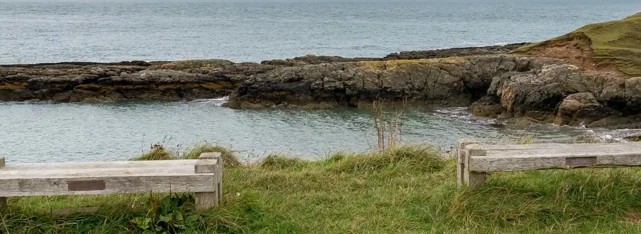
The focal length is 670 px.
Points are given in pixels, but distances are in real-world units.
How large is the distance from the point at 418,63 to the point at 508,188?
2526 cm

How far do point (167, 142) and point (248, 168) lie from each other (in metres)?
14.5

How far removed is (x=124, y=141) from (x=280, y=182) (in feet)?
53.6

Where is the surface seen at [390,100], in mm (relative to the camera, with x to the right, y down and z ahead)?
(3259, -739, 30585)

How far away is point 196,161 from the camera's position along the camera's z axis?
6673 millimetres

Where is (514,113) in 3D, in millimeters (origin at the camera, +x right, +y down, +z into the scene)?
(7777, -132, 26153)

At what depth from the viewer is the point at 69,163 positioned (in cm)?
698

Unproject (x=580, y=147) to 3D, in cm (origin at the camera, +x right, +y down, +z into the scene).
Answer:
(283, 33, 700)

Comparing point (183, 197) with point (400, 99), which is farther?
point (400, 99)

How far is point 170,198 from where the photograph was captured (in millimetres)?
6559

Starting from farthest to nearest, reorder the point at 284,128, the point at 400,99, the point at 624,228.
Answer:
1. the point at 400,99
2. the point at 284,128
3. the point at 624,228

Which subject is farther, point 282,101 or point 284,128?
point 282,101

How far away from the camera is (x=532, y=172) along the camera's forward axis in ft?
25.7

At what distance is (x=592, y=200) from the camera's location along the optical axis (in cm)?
656

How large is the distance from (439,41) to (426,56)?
35.1 meters

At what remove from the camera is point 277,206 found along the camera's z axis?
717 centimetres

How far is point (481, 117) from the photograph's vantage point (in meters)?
26.9

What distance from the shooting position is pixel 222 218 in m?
6.39

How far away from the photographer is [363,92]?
30656mm

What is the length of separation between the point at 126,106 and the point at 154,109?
1624 millimetres

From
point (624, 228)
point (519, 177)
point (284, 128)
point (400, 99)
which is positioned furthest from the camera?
point (400, 99)

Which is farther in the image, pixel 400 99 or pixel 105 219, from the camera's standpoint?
pixel 400 99

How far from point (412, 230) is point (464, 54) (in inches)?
1543
